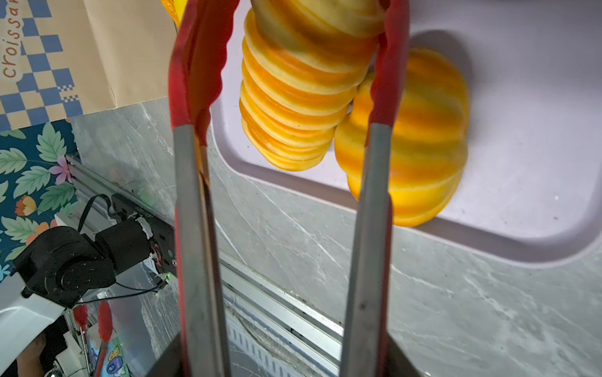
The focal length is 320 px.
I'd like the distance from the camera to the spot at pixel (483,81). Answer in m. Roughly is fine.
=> 0.16 metres.
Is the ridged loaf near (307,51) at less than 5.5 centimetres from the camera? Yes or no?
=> No.
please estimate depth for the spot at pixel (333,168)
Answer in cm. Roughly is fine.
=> 23 centimetres.
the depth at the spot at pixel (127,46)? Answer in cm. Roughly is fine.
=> 26 centimetres.
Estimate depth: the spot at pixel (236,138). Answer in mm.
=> 285 millimetres.
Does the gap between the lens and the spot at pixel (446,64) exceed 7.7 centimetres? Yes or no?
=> Yes.
